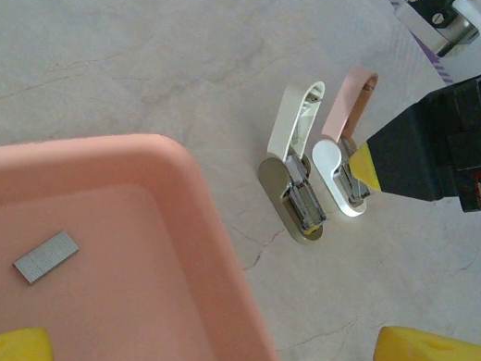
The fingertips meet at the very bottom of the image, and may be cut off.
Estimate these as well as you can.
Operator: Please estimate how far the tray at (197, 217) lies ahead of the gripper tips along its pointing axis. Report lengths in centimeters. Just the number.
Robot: 9.6
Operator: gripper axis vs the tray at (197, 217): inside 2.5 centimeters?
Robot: Yes.
